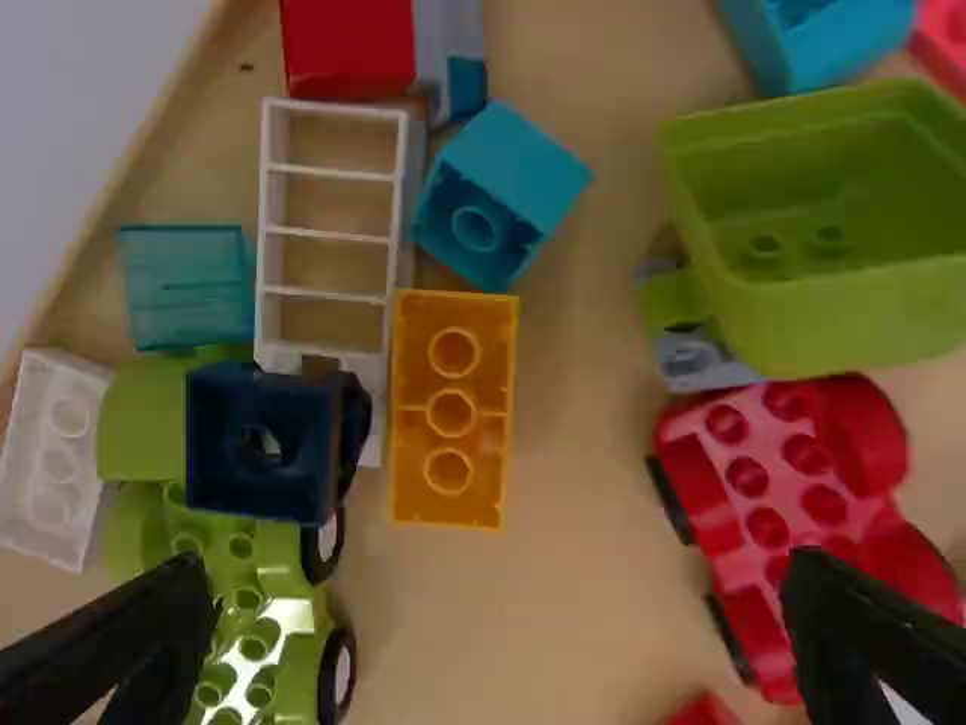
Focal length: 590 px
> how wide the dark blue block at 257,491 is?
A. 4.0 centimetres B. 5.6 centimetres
A
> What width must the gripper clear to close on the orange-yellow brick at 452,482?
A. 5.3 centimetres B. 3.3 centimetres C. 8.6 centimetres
B
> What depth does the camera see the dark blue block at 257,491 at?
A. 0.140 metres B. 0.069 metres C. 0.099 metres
A
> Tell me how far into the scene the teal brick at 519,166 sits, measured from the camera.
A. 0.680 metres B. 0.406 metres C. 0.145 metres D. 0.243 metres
C
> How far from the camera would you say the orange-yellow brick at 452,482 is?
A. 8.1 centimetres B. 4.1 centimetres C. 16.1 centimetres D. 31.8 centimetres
C
